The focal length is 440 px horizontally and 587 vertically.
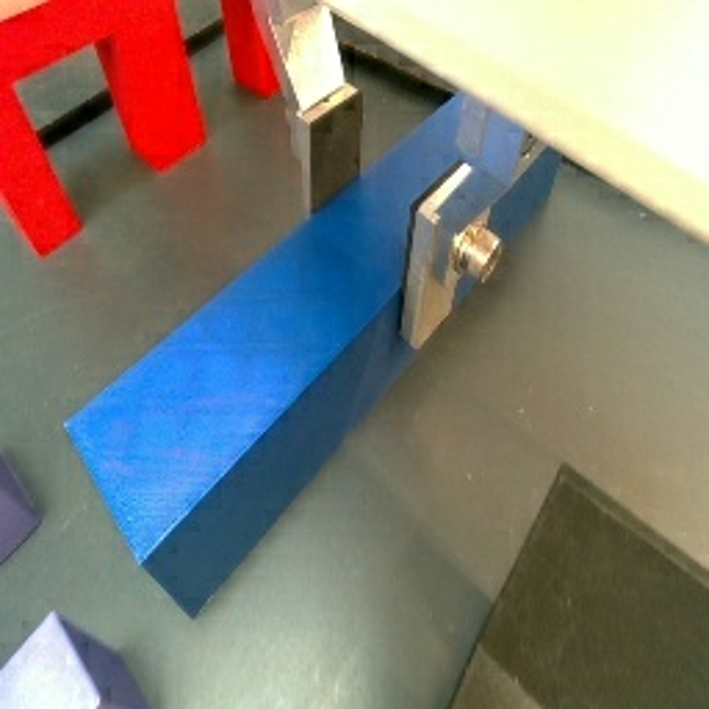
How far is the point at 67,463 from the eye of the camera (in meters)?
0.143

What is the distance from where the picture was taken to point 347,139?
6.39 inches

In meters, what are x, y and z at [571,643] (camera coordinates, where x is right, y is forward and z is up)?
(0.051, 0.097, -0.049)

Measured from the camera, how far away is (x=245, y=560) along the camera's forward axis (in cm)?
12.7

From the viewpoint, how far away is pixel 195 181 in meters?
0.216

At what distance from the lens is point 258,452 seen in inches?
4.92

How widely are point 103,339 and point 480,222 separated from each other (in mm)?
143

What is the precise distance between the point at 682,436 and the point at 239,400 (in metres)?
0.143

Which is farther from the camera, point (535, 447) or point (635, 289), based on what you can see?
point (635, 289)

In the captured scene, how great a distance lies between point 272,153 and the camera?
8.87 inches

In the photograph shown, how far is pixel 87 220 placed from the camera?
0.670 ft

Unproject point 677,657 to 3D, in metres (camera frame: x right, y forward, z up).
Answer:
(0.067, 0.087, -0.046)

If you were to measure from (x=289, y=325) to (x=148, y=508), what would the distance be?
0.189ft

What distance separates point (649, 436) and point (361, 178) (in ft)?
0.410

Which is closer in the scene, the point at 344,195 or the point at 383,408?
the point at 383,408

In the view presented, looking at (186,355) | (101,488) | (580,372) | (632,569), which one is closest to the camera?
(632,569)

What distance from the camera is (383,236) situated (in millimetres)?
160

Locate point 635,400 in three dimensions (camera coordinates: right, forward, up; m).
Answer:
(0.100, 0.148, -0.011)

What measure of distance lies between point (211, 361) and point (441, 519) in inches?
3.10

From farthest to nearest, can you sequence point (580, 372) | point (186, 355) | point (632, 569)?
point (580, 372), point (186, 355), point (632, 569)

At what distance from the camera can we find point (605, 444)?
141 mm

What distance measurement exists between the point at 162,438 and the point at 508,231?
14.4cm

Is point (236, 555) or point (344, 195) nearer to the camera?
point (236, 555)
